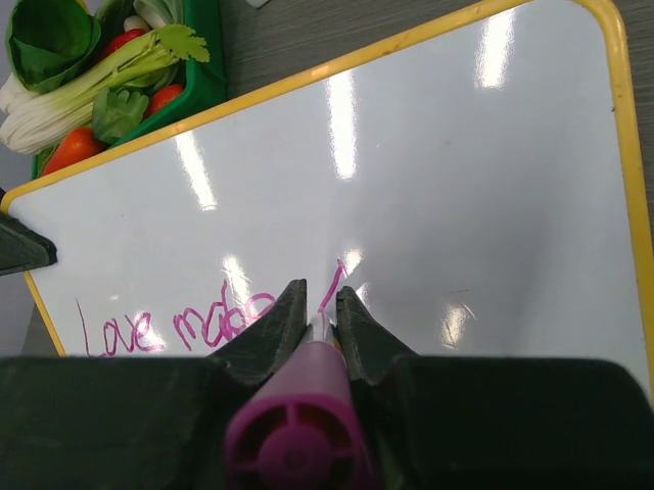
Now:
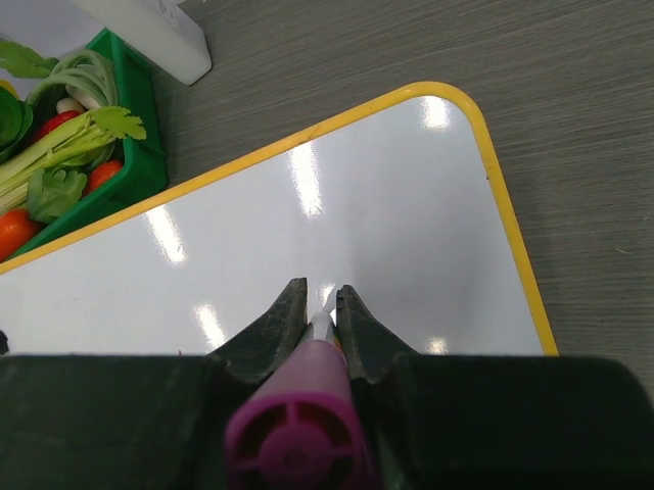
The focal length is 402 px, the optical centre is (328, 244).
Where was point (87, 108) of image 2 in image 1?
[152, 27]
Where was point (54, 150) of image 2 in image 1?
[119, 69]
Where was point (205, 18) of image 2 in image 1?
out of view
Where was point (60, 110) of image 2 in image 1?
[127, 28]
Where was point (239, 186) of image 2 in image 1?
[305, 103]
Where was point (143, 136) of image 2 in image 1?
[206, 59]
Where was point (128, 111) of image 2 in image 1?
[193, 31]
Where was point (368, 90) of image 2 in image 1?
hidden
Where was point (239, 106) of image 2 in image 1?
[308, 33]
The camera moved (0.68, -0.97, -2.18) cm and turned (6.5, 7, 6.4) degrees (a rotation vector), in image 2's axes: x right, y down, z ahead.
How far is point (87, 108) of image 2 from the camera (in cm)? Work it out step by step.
Match in image 1: (152, 27)
Lens distortion: small
Without the rotation = (152, 27) rotated by (-6.5, -7, -6.4) degrees = (79, 94)
Parallax in y = 94 − 108 = -14 px
Pixels from centre = 94 − 244 = -150 px
Depth = (focal length × move down − pixels from centre × move ahead) / parallax = (402 × (-0.97) − (-150) × (-2.18)) / (-14) = (-389.94 − 327) / (-14) = -716.94 / (-14) = 51.2 cm
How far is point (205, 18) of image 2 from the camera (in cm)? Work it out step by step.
Match in image 1: out of view, so can't triangulate
Depth ≈ 51.1 cm
